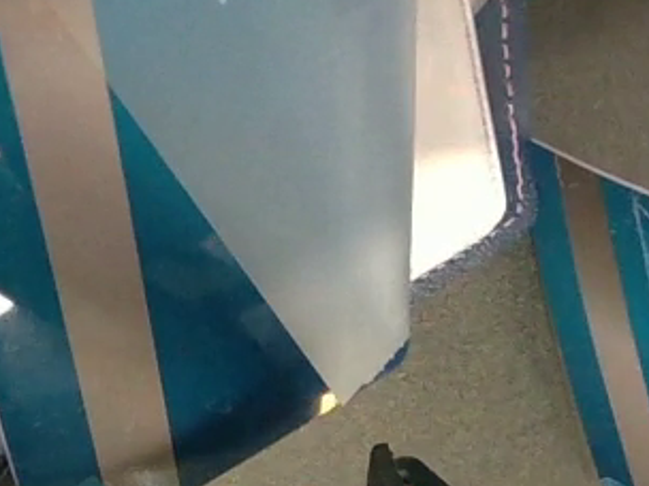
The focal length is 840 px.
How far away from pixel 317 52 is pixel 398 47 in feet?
0.04

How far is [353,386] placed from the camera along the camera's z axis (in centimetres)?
10.8

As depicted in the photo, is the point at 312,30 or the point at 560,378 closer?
the point at 312,30

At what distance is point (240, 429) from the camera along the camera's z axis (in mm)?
97

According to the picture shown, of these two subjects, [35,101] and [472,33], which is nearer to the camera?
[35,101]

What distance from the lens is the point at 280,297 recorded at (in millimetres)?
93

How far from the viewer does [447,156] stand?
0.357 ft

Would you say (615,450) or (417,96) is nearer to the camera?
(417,96)

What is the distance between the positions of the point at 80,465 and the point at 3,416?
0.01 m

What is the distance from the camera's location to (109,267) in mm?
77

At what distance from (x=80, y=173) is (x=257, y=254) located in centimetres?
2.3

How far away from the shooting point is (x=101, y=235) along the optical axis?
7.5cm

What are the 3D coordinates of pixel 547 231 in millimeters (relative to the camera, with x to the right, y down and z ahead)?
(33, -2, 133)

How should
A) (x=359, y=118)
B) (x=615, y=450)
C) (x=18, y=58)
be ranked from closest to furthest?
1. (x=18, y=58)
2. (x=359, y=118)
3. (x=615, y=450)

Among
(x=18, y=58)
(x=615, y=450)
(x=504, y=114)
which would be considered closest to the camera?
(x=18, y=58)

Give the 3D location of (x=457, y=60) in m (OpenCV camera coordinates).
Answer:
(0.016, -0.022, 0.104)

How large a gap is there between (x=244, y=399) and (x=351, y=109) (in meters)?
0.03

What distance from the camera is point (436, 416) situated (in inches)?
5.58

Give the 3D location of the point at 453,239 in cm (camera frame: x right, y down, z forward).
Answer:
(1.7, -0.1, 11.8)

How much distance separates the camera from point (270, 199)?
0.287ft

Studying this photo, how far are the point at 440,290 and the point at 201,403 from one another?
0.05 metres

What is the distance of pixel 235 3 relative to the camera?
76 mm
